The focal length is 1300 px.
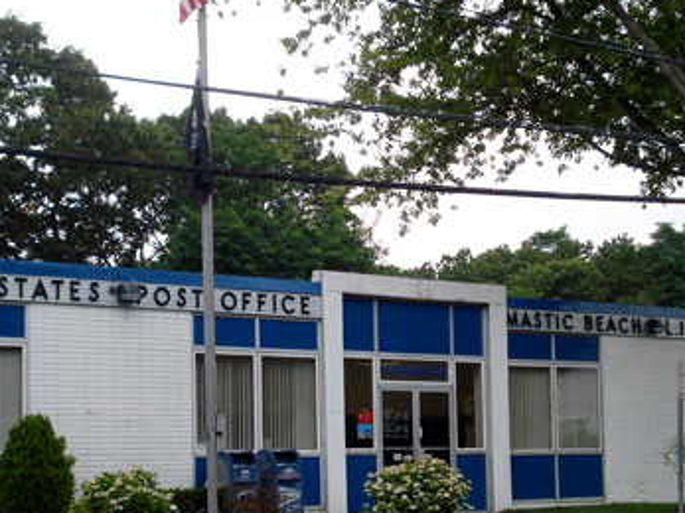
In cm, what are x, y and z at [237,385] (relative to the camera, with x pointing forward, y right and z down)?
(2166, -174, 215)

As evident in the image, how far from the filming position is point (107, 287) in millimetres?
20328

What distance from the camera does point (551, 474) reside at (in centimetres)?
2543

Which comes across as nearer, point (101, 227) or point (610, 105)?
point (610, 105)

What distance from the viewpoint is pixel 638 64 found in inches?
965

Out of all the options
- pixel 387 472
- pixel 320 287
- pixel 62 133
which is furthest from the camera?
pixel 62 133

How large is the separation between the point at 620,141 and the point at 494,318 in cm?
455

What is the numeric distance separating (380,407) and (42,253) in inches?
1047

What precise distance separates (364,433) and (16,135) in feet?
86.7

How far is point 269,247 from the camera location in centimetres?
4968

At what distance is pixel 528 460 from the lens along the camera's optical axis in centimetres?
2512

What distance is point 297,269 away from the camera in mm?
50838

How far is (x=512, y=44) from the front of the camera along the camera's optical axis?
23.9 meters

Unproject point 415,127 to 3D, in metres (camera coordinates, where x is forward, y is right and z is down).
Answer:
(26.36, 1.47, -2.61)

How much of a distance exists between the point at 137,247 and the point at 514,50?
2955 centimetres

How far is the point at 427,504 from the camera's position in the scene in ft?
57.8

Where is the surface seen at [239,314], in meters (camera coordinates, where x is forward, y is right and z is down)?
(21.61, -1.70, 0.97)

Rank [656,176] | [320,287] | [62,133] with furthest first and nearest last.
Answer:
[62,133] → [656,176] → [320,287]

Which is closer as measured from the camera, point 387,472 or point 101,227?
point 387,472

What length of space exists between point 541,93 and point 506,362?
516 cm

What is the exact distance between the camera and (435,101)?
85.5ft

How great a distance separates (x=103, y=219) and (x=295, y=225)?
7.50m
